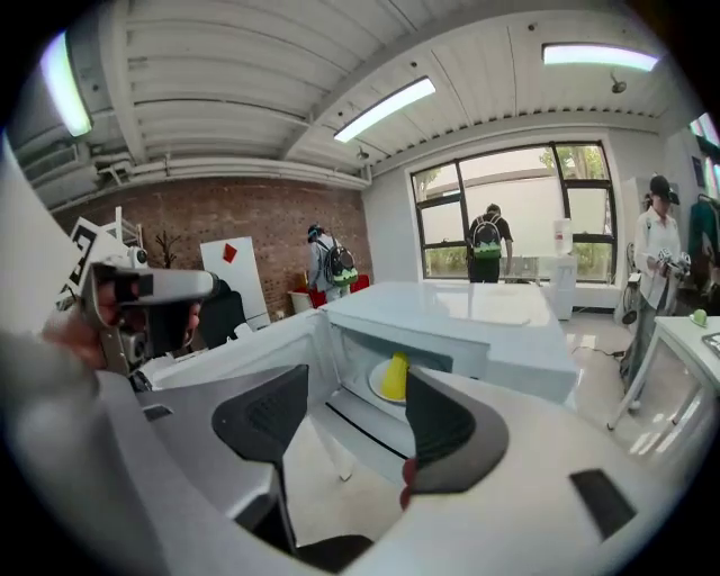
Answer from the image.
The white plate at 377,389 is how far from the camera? 0.35 metres
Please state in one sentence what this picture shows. The picture shows a wide-angle view from a gripper in front of an open white compartment holding a yellow object on a white plate, in a bright room with several people in the background.
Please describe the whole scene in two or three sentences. A gripper with dark-tipped jaws is positioned before a white piece of furniture whose open compartment contains a yellow object on a white plate. Behind it is a room with a brick wall, large windows and long ceiling lights, where two people wearing backpacks face away from the camera. Another person in a light shirt and dark cap stands at the right near a white table.
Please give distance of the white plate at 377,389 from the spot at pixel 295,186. 3.12 metres
